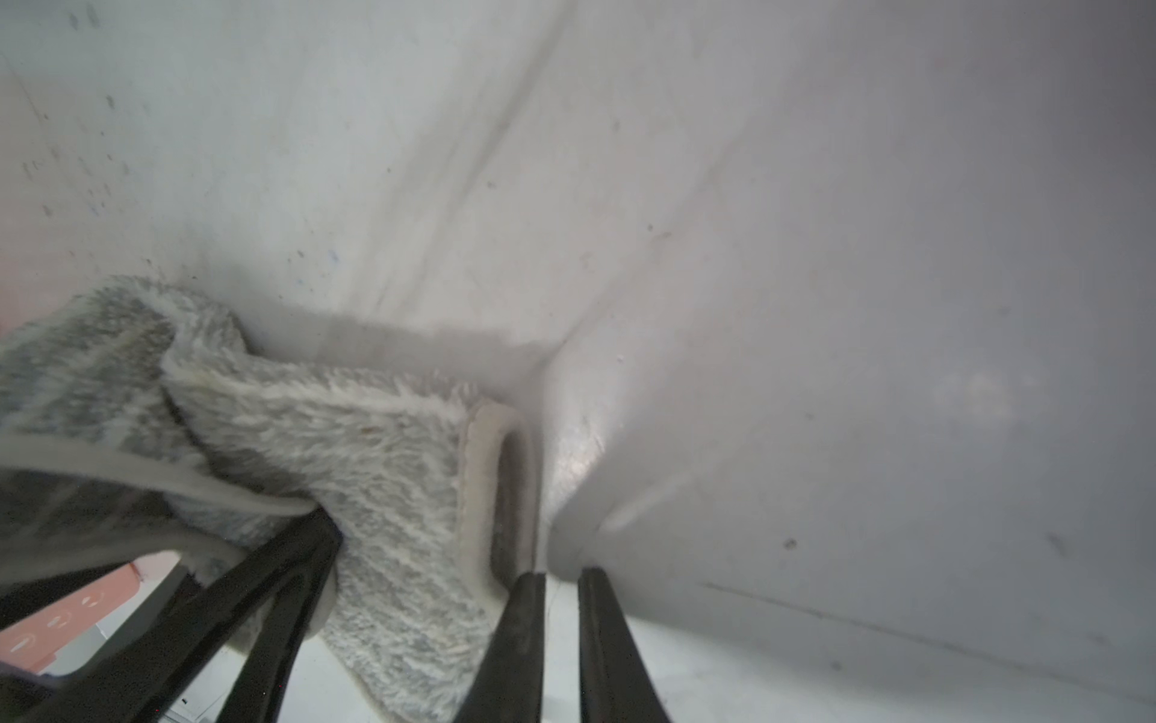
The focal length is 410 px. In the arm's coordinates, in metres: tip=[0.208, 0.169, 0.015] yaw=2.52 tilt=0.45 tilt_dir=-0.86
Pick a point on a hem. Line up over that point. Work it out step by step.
Hem: pixel (495, 550)
Spot straight below the gripper: (571, 581)
Gap right in the image ≈ -0.017 m
Gap up in the image ≈ 0.007 m
Image right, in the arm's axes = (cos(yaw), sin(yaw)) = (cos(2.52), sin(2.52)) = (-0.813, 0.582)
Image up, in the arm's axes = (-sin(yaw), cos(yaw)) = (-0.582, -0.813)
Move = gap right * image right + gap up * image up = -0.017 * (-0.813, 0.582) + 0.007 * (-0.582, -0.813) = (0.010, -0.016) m
New position = tip + move = (0.208, 0.169) + (0.010, -0.016) = (0.218, 0.153) m
Distance to move = sqrt(0.010^2 + (-0.016)^2) = 0.019 m
Lined up before moving (within 0.02 m)? 0.019 < 0.02, so yes
